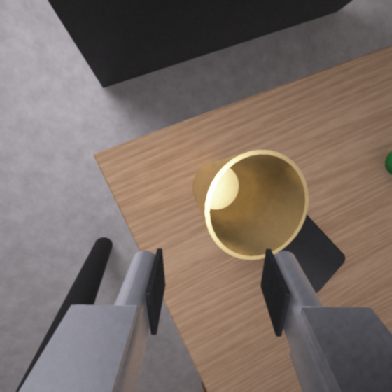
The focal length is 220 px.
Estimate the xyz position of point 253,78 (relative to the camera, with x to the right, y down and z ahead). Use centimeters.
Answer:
(30.4, -61.7, 118.2)

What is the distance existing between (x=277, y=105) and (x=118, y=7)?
51.9 centimetres

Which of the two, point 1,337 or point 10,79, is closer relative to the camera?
point 10,79

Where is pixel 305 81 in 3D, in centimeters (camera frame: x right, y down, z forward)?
(12.5, -13.1, 25.6)

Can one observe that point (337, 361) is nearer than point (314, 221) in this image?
Yes

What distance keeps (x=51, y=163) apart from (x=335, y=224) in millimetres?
1150

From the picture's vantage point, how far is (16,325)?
1146 mm

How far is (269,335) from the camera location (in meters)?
0.315

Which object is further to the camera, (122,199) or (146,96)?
(146,96)

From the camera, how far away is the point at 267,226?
0.197 meters

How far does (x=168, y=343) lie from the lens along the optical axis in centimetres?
136.8

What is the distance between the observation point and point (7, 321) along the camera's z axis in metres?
1.132

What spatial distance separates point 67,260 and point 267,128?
1.221 m

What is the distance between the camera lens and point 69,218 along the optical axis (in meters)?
1.107

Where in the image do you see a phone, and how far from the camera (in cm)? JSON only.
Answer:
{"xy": [315, 254], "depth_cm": 29.6}

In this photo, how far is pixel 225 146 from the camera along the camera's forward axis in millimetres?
249

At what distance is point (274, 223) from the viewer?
0.193 m

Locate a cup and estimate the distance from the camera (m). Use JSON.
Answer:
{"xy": [252, 202], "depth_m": 0.230}

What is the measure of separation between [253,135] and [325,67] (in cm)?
137.1
